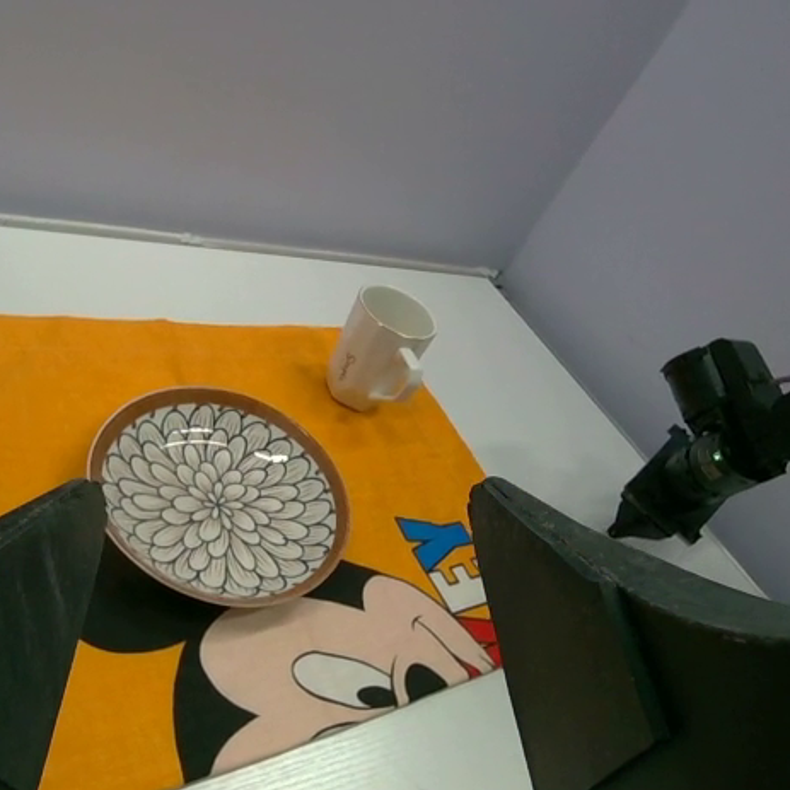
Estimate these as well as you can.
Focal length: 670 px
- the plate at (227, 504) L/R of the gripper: left
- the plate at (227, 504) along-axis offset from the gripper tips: 20.1 centimetres
